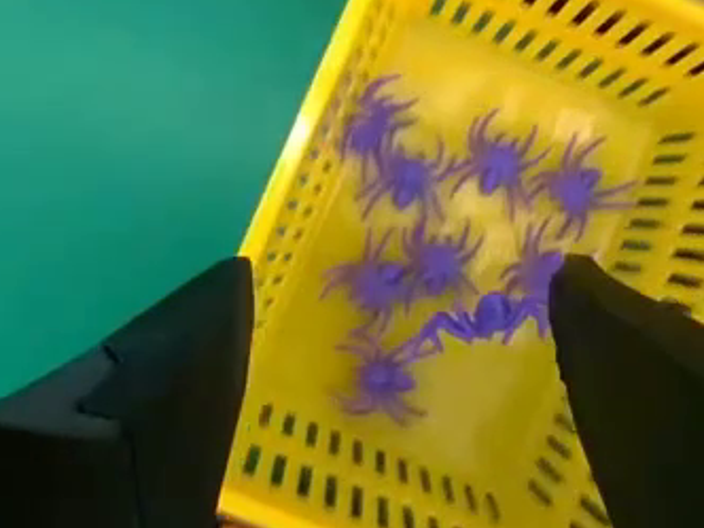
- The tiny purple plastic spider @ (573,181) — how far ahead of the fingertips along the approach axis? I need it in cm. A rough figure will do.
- Approx. 10 cm.
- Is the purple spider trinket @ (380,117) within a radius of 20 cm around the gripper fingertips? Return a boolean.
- true
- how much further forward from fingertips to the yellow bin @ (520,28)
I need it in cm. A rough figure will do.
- About 10 cm.
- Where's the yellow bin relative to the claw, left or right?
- Right, I think.
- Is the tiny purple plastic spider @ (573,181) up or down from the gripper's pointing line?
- You'd move down.
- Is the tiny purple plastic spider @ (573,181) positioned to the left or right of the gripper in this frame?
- Looks like right.
